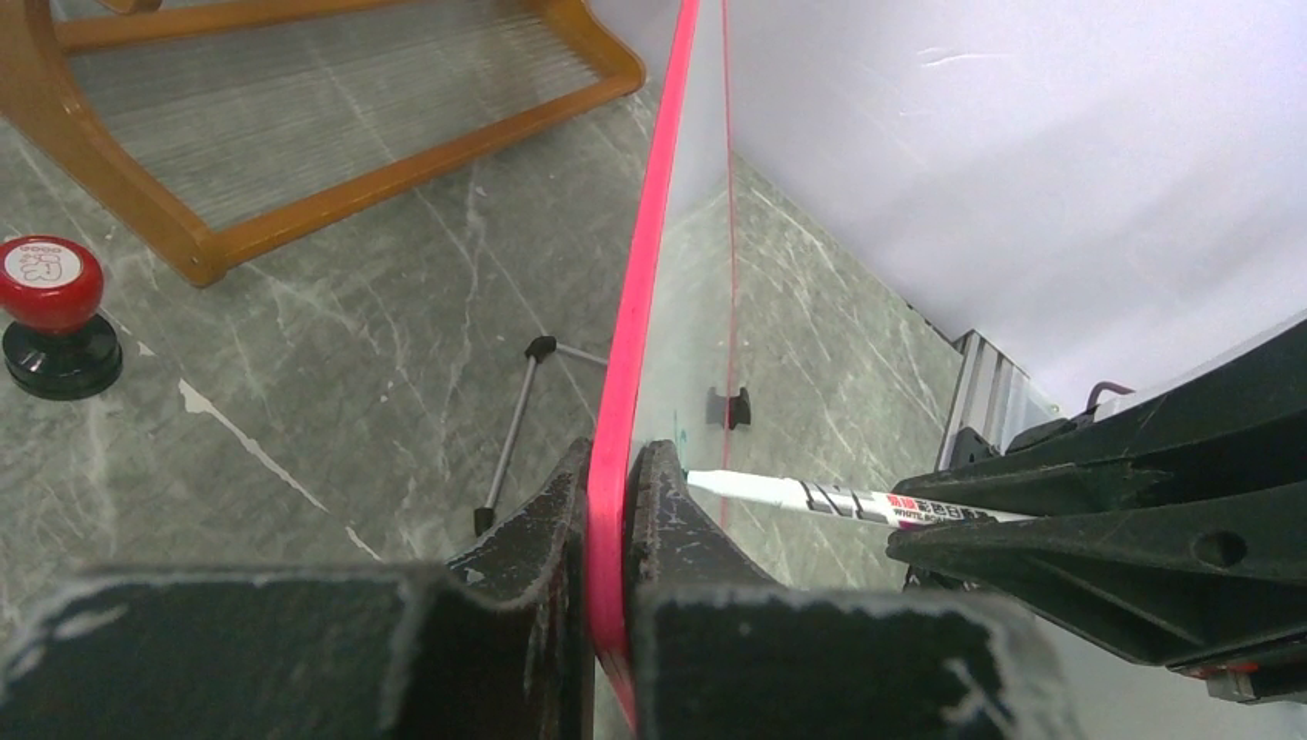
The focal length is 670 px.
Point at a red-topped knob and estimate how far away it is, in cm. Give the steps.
Position in the image: (51, 276)
Edge pixels: (52, 236), (52, 333)
Size in pixels = 333 - 236 = 97 px
Real size ≈ 4.0 cm
Depth = focal length * real size / size in pixels = 670 * 4.0 / 97 = 27.6 cm
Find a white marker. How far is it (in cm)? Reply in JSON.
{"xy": [905, 512], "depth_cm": 19.6}
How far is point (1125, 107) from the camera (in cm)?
62.2
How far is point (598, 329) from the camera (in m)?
0.503
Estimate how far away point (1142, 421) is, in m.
0.172
